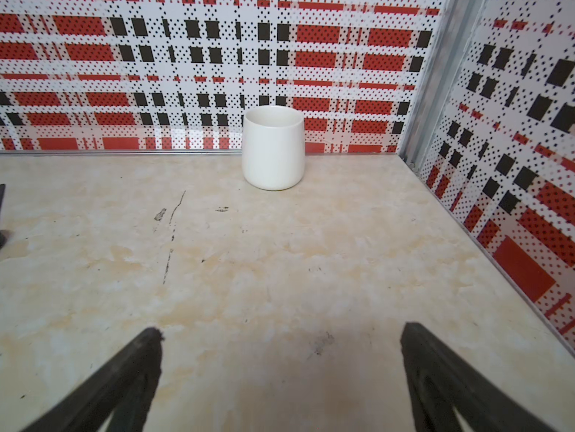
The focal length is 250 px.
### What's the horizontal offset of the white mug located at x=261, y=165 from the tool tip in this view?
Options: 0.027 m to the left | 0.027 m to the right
0.027 m to the left

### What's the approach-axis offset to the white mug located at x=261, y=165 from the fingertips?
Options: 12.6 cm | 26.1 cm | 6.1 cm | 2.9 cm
26.1 cm

